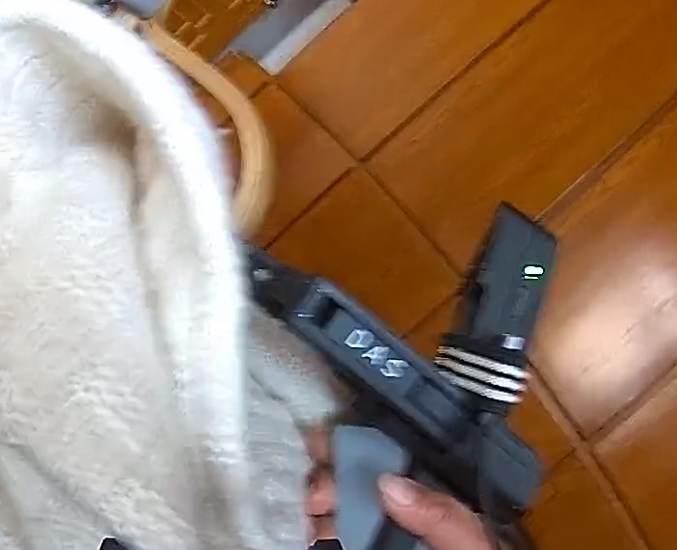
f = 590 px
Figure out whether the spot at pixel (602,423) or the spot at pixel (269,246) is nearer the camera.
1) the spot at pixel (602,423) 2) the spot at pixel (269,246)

1

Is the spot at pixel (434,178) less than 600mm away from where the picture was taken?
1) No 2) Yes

1

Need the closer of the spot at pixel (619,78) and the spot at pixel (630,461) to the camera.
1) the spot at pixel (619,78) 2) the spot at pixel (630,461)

2

